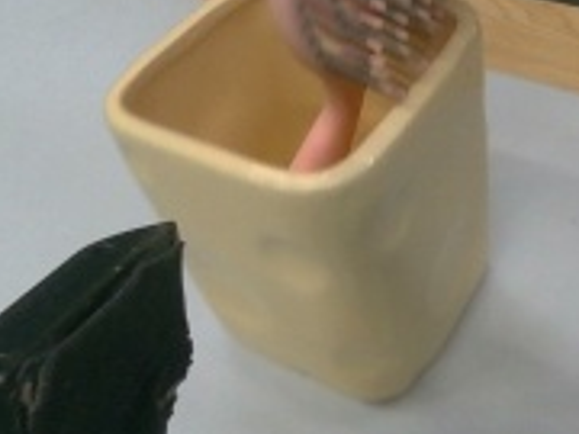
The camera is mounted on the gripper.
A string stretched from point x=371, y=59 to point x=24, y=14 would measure 37 cm.
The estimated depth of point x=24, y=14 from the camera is 47 cm.
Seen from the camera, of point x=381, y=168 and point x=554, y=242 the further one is point x=554, y=242.
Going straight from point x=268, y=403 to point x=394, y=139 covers 12 cm.
